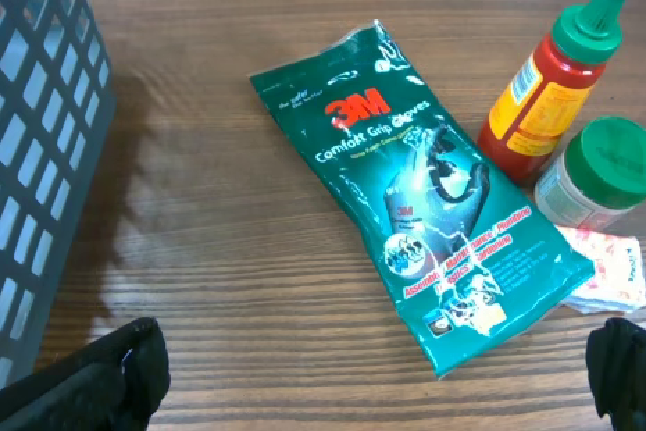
### How far forward of the tool tip is the packet at pixel (477, 263), along the tool axis?
approx. 19.2 centimetres

### Is the small jar at pixel (610, 168) on the gripper's right or left side?
right

### Forward distance along the gripper's axis, fingertips to the small jar at pixel (610, 168)?
approx. 21.1 centimetres

### Right or left: which way to slide the gripper toward the packet at pixel (477, 263)?
right

